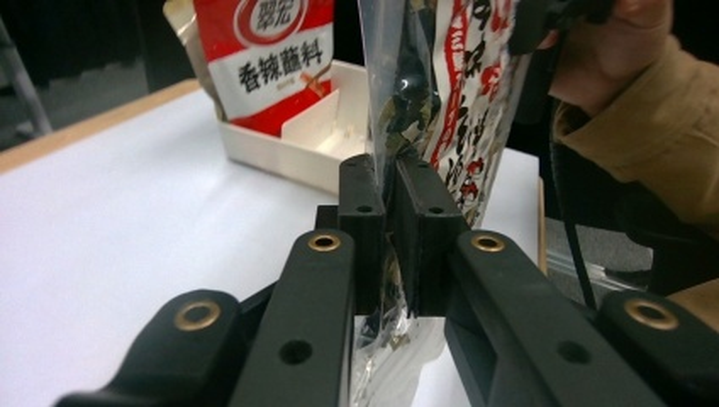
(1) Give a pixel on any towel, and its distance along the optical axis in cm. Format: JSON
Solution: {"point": null, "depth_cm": null}
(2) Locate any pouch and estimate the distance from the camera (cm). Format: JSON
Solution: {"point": [268, 60], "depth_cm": 38}
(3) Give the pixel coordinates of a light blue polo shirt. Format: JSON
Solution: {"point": null}
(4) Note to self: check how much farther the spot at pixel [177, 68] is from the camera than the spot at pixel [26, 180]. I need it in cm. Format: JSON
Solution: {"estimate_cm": 97}
